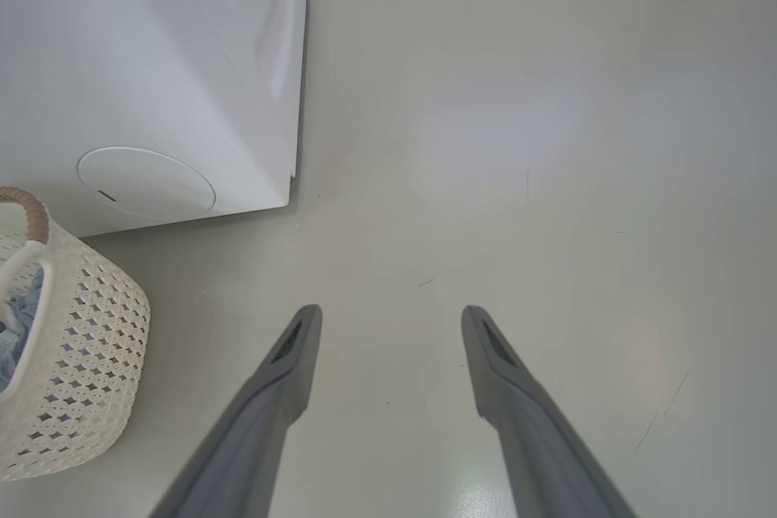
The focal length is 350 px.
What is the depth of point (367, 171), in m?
0.371
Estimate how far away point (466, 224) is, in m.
0.329
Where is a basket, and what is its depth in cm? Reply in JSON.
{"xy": [36, 429], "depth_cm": 21.8}
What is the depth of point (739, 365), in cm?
24.6
